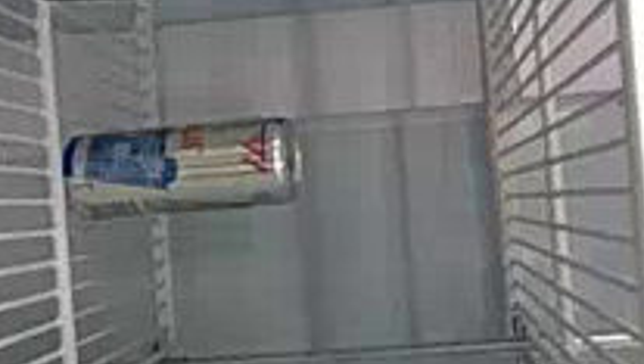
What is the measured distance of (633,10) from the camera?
19.7cm

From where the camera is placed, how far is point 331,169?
560 mm

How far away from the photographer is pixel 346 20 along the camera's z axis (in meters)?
0.55

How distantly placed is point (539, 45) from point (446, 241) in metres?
0.23

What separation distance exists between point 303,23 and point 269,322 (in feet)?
0.81

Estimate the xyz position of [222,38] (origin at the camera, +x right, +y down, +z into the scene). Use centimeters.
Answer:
(-8.0, -11.7, 56.3)

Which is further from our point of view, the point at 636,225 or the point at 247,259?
the point at 247,259

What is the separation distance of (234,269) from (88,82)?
0.625 ft

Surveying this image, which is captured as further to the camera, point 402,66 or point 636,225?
point 402,66

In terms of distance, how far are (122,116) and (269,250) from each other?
0.525 ft

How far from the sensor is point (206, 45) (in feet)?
1.85

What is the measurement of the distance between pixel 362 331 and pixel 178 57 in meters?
0.27

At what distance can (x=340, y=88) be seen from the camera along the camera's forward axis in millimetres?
550

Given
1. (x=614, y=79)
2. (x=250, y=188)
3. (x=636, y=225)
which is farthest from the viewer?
(x=614, y=79)

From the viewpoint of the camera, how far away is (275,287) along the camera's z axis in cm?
56.7

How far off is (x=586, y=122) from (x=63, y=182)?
0.39m

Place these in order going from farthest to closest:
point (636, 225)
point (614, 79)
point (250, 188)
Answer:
point (614, 79)
point (250, 188)
point (636, 225)

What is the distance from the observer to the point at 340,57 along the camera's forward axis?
1.802ft

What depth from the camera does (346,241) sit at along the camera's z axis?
1.839 ft

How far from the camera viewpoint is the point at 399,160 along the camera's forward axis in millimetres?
553

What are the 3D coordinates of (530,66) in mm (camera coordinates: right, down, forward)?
(149, -82, 472)

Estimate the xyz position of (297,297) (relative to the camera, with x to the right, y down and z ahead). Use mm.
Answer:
(-19, 96, 565)

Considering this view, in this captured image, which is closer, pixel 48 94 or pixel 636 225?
pixel 636 225
